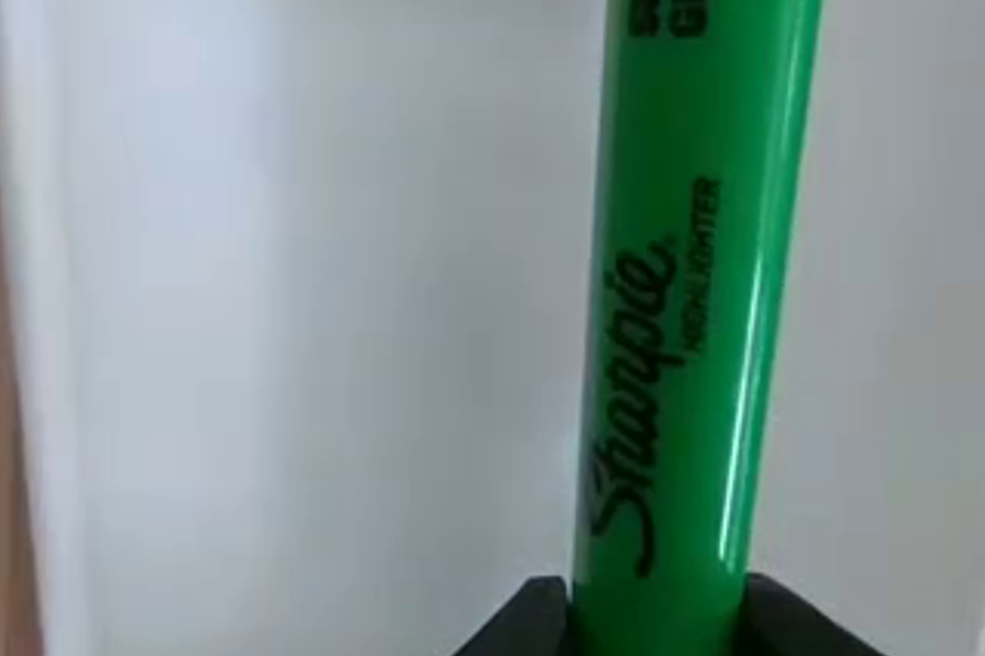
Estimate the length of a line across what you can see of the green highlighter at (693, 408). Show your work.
Actual size ≈ 1.6 cm
Edges: (584, 398), (765, 416)
Size in pixels = √((765 − 584)² + (416 − 398)²) = 182 px
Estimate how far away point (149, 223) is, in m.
0.163
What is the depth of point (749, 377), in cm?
8.6
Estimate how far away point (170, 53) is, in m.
0.158
